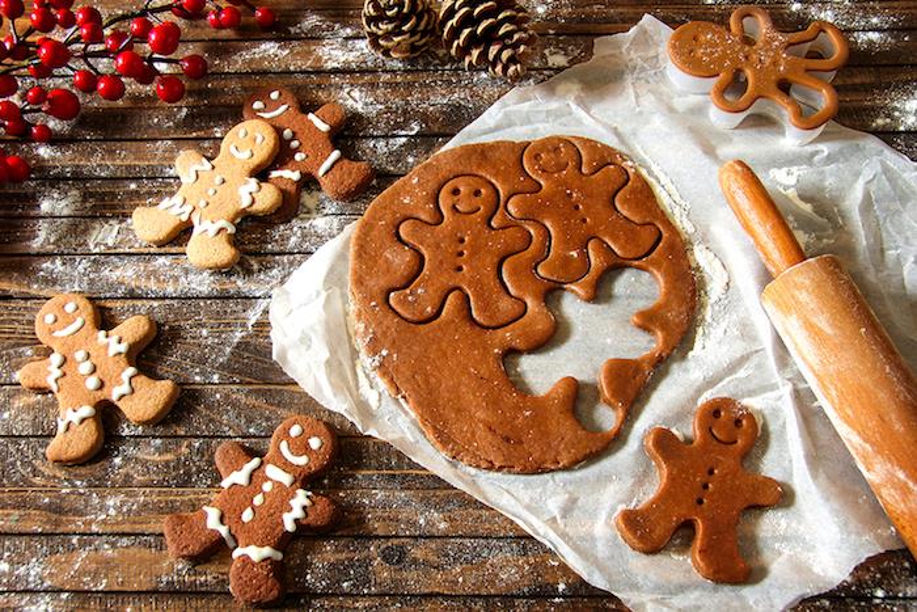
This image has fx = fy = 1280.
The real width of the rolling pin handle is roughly 1 inch.
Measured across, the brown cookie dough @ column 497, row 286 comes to 8 inches.
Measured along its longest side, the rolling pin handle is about 3 inches.
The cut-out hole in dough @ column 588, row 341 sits 32 inches from the camera.
